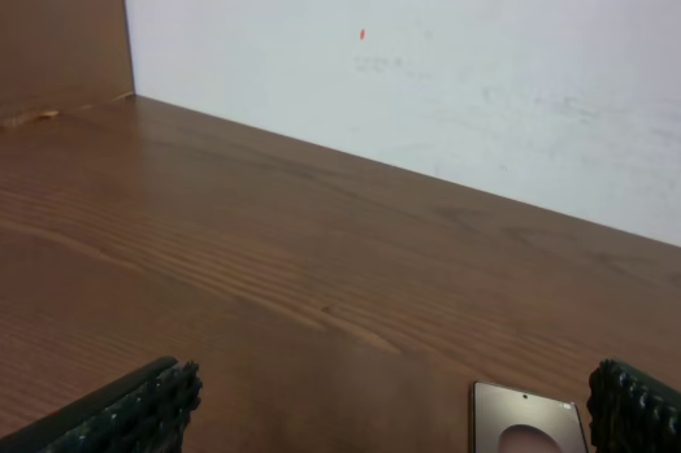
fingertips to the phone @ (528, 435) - Right by 9 centimetres, down by 17 centimetres and forward by 12 centimetres
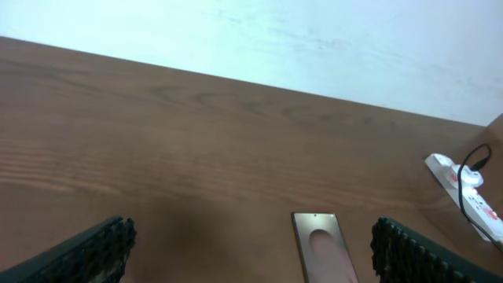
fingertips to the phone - Right by 11 centimetres, down by 25 centimetres and forward by 18 centimetres
